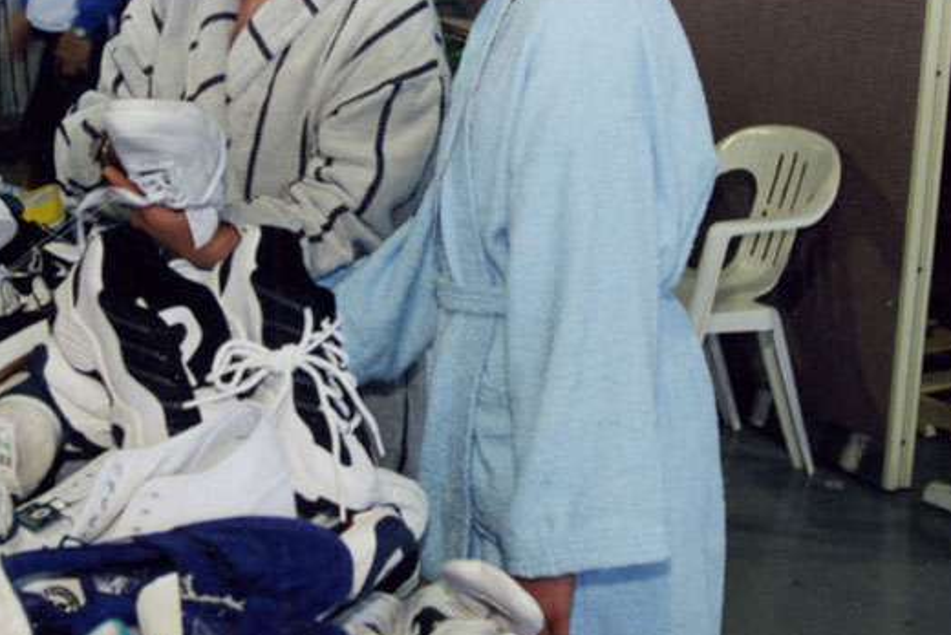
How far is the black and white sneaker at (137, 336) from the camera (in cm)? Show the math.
Edges: (126, 224), (126, 449)
Actual size parallel to the image plane ~ 19.9 cm
Apparent size = 449 - 224 = 225 px
Focal length ~ 1590 px
Depth = focal length * actual size / apparent size = 1590 * 19.9 / 225 = 140.6 cm
